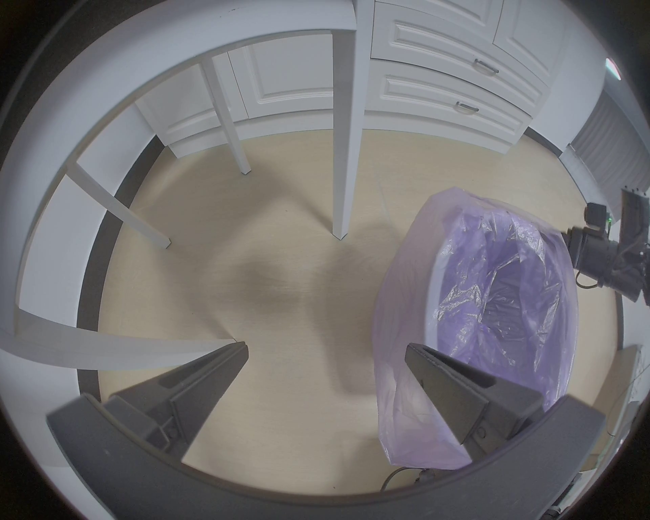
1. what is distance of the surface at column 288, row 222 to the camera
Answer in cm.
41.3 cm.
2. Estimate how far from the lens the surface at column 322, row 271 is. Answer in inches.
14.4 in.
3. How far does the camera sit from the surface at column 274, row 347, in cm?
30.9 cm.
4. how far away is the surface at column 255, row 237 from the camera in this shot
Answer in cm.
40.1 cm.
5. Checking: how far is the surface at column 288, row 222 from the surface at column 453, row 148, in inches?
28.2 in.
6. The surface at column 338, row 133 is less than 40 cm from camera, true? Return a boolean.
True
